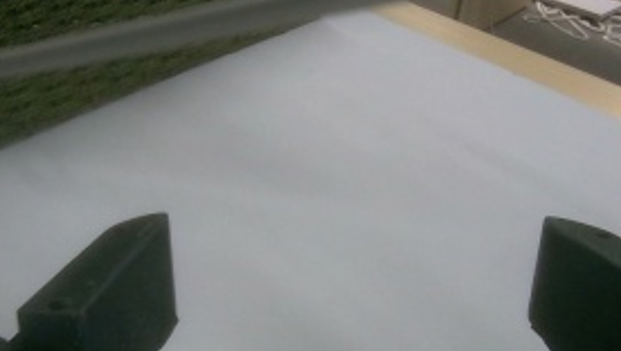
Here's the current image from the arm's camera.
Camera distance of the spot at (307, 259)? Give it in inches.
11.4 in.
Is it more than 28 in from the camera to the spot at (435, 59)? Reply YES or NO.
NO.
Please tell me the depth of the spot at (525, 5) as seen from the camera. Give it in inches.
86.4 in.
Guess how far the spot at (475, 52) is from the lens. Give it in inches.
20.7 in.
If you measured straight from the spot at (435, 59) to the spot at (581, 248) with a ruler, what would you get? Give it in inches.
16.4 in.
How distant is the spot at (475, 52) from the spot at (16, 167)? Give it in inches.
17.4 in.
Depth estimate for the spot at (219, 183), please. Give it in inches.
13.3 in.
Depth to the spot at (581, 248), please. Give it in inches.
3.4 in.
